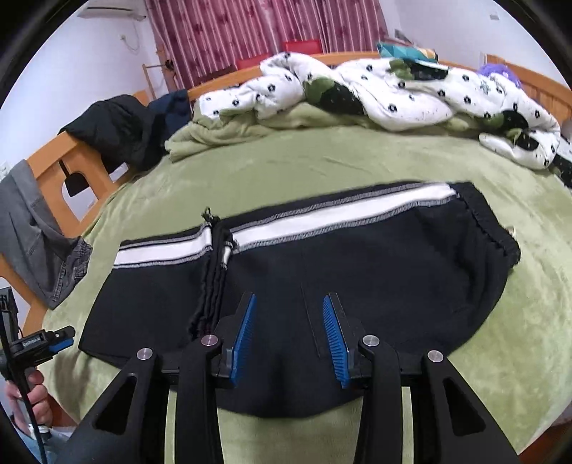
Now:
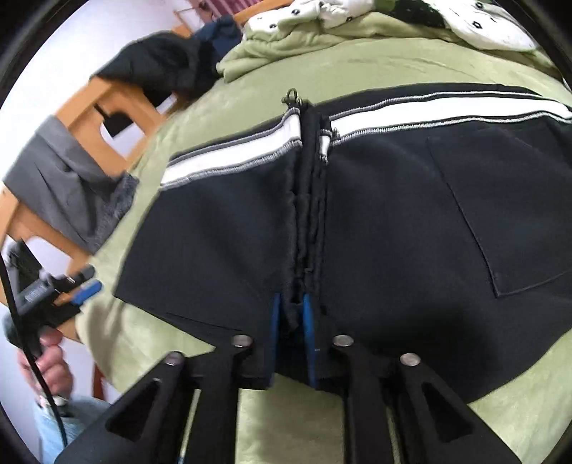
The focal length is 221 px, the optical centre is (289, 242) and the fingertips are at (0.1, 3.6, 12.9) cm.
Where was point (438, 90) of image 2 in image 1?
[318, 201]
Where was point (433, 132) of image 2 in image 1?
[307, 242]
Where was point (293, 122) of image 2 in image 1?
[207, 233]
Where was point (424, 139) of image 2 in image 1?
[300, 247]
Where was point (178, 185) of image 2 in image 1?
[128, 269]
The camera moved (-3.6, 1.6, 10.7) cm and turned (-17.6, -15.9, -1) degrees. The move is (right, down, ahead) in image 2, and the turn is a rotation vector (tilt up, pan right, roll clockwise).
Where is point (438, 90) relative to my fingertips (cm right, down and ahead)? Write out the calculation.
In image 1: (318, 201)
Lens distortion: too large to triangulate
Depth by eye ≈ 15.4 cm
Right of the camera ≈ 16.1 cm
Down from the camera ≈ -16.6 cm
From the fingertips = (right, down, depth) - fingertips = (16.1, -16.6, 15.4) - (0.1, 3.6, 12.9) = (16.0, -20.2, 2.5) cm
Would the fingertips close on that exact spot? no
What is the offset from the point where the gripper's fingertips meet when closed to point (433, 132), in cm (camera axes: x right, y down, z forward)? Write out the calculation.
In image 1: (307, 242)
Lens distortion: too large to triangulate
Depth by eye ≈ 14.7 cm
Right of the camera ≈ 12.8 cm
Down from the camera ≈ -9.8 cm
From the fingertips = (right, down, depth) - fingertips = (12.8, -9.8, 14.7) - (0.1, 3.6, 12.9) = (12.7, -13.4, 1.8) cm
Would the fingertips close on that exact spot? no
